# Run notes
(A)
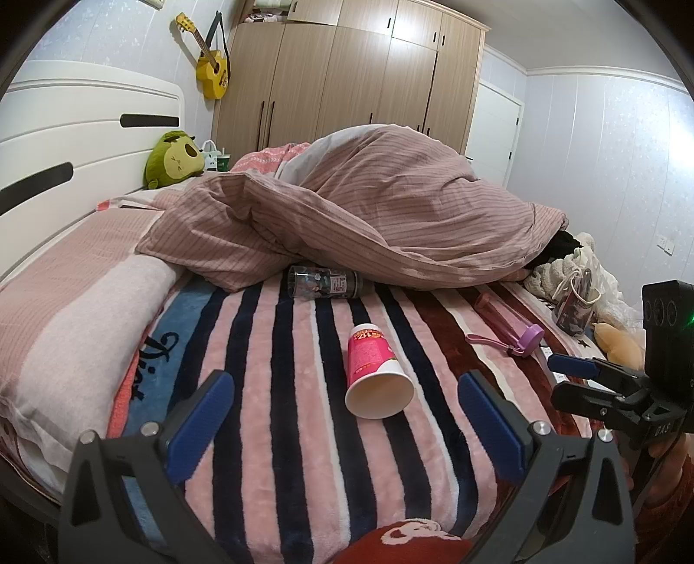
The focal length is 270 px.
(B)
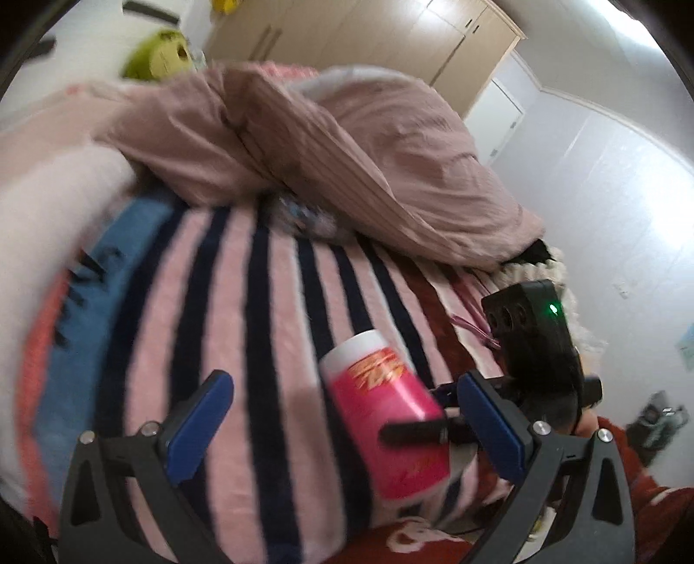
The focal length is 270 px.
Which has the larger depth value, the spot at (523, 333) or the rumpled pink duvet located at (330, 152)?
The rumpled pink duvet located at (330, 152) is deeper.

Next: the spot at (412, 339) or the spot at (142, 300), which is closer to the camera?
It's the spot at (142, 300).

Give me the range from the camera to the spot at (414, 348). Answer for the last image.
0.357 m or so.

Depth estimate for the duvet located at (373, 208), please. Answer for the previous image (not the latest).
About 0.587 m.

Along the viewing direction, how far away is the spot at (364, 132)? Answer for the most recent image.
The depth is 0.456 m.

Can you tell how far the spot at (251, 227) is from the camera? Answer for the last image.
It's about 0.376 m away.

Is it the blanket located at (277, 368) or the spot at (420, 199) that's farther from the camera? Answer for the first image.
It's the spot at (420, 199).

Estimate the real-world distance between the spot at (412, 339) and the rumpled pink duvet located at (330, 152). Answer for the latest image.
0.301 m or so.

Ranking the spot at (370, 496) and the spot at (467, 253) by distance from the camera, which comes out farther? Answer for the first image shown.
The spot at (467, 253), I'd say.

